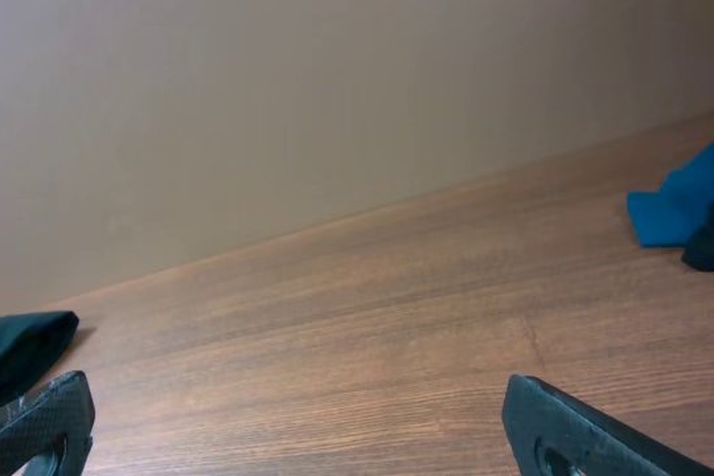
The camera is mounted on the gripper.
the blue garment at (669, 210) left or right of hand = right
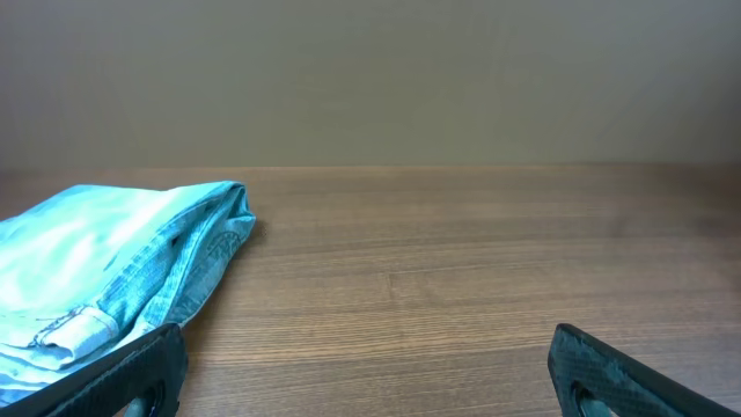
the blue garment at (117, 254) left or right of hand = left
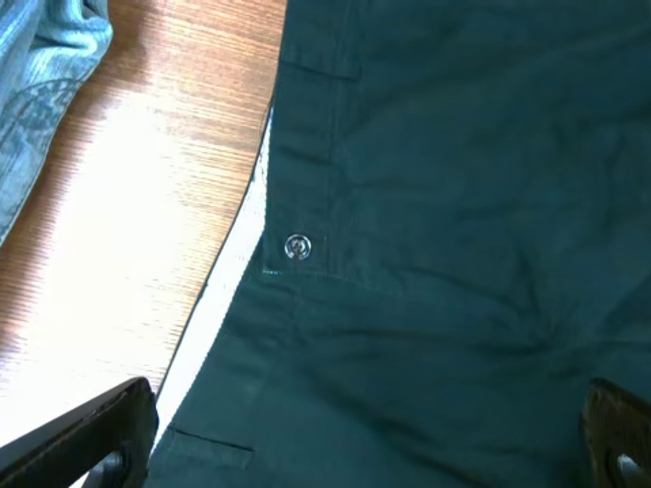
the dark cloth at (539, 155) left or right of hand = right
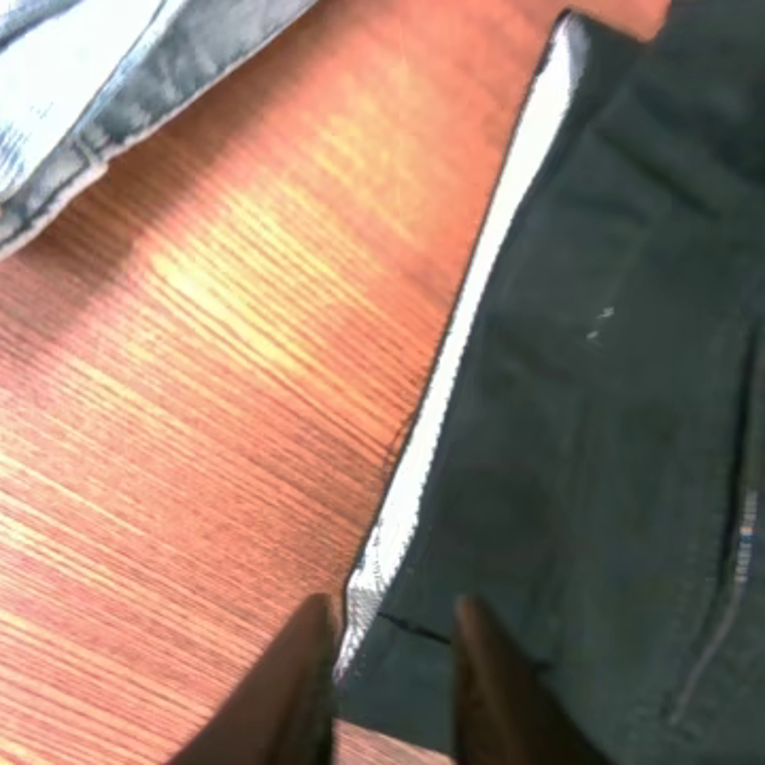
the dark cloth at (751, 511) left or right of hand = right
